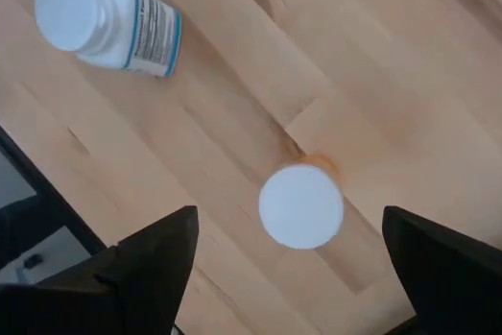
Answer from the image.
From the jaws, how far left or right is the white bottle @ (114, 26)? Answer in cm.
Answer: Left 9 centimeters.
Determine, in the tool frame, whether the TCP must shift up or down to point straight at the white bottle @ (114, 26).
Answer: Up.
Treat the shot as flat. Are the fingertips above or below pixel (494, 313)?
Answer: Above.
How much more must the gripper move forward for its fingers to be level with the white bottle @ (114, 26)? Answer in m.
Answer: About 0.09 meters.
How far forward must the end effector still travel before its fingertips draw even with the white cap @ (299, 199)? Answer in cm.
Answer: About 5 centimeters.
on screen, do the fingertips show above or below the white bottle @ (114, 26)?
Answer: Below.
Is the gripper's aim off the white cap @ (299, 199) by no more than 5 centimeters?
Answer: Yes.
